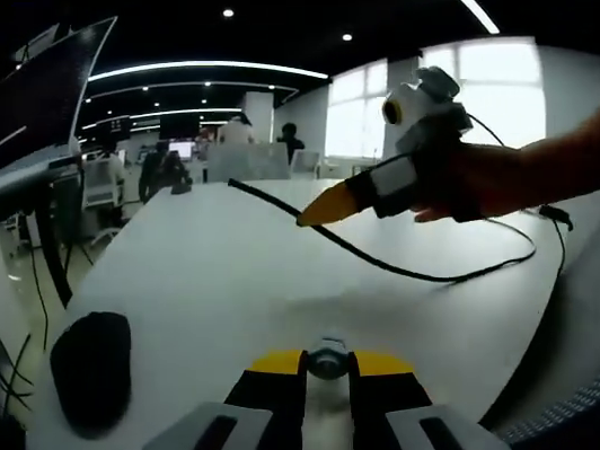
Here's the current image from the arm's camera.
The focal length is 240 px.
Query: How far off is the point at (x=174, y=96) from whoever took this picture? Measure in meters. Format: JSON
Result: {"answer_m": 5.215}
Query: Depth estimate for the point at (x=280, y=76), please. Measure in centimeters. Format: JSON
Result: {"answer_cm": 512.6}
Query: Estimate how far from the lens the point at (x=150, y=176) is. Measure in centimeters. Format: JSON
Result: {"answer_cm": 219.0}
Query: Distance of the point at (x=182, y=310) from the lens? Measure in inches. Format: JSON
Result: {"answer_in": 7.4}
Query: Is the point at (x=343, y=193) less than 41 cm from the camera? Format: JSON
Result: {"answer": true}
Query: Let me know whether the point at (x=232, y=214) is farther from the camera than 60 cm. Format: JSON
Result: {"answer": false}
